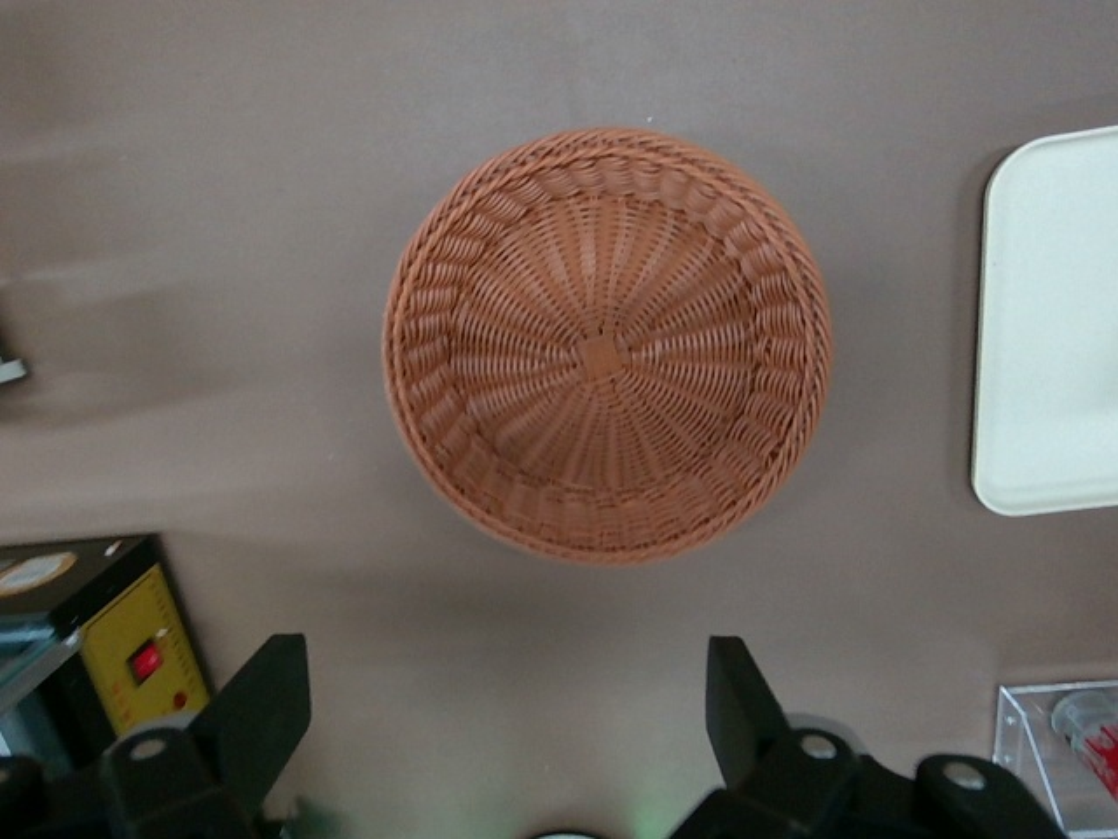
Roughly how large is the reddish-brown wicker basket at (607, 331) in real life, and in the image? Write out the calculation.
Real size ≈ 28.6 cm
Edges: (385, 346), (830, 346)
Apparent size = 830 - 385 = 445 px
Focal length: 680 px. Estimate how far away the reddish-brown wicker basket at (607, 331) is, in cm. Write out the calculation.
Depth = focal length × real size / apparent size = 680 × 28.6 / 445 = 43.7 cm
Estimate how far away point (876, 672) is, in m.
0.573
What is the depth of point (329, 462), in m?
0.541
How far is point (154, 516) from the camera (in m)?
0.569
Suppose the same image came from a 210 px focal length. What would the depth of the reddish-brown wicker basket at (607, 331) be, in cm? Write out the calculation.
Depth = focal length × real size / apparent size = 210 × 28.6 / 445 = 13.5 cm
